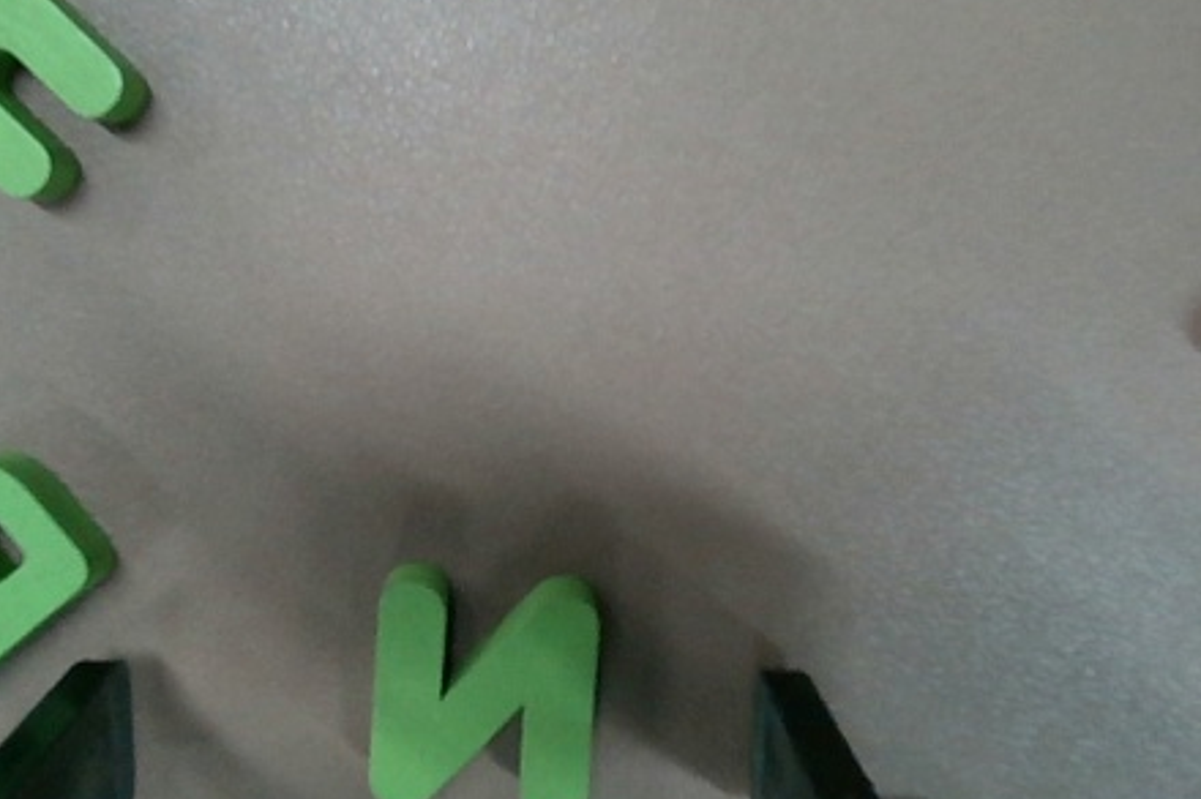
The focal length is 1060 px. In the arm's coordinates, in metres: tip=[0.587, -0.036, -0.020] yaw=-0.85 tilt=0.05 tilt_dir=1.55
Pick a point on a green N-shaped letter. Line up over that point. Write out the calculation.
Green N-shaped letter: pixel (536, 669)
Going straight down, the gripper lands at: (444, 719)
Gap right in the picture ≈ 0.015 m
Gap up in the picture ≈ 0.016 m
Picture right, in the arm's axes = (cos(yaw), sin(yaw)) = (cos(-0.85), sin(-0.85)) = (0.660, -0.751)
Picture up, in the arm's axes = (-sin(yaw), cos(yaw)) = (0.751, 0.660)
Move = gap right × picture right + gap up × picture up = 0.015 × (0.660, -0.751) + 0.016 × (0.751, 0.660) = (0.022, -0.001) m
New position = tip + move = (0.587, -0.036) + (0.022, -0.001) = (0.609, -0.037) m
Length of the move = √(0.022² + (-0.001)²) = 0.022 m
Lined up already (within 0.02 m)? 0.022 ≥ 0.02, so no
